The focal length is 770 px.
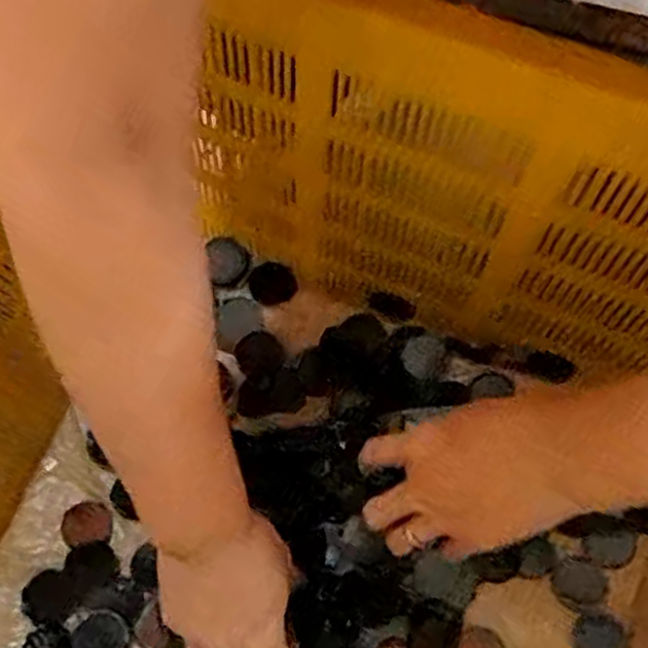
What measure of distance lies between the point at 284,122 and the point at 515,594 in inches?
13.25

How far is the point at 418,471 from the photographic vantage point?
1.352 ft

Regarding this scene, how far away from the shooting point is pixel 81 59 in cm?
24.7

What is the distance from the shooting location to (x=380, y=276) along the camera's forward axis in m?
0.533

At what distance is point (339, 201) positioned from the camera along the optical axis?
1.552 ft

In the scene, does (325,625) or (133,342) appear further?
(325,625)

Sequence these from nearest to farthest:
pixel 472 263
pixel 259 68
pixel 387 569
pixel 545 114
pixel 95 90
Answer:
pixel 95 90 → pixel 545 114 → pixel 259 68 → pixel 472 263 → pixel 387 569

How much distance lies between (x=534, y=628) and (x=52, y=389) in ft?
1.218

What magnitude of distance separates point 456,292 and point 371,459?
0.438 feet

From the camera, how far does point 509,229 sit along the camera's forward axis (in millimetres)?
427

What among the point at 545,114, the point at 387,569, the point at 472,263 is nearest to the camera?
the point at 545,114

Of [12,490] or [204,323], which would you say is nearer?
[204,323]

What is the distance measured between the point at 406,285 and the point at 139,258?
0.258m

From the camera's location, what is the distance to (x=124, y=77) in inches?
10.12

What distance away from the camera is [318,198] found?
0.478m

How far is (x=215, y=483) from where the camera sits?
0.382 meters

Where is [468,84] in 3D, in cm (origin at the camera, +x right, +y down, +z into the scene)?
(6.7, -11.1, 36.0)

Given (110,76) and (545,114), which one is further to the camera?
(545,114)

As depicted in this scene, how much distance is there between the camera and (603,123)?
13.42 inches

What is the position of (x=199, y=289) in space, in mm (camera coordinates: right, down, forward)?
(-53, -15, 331)

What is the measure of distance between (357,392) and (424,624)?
0.537 ft

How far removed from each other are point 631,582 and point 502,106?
328 mm

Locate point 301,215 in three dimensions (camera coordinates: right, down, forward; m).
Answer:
(-0.014, -0.071, 0.504)
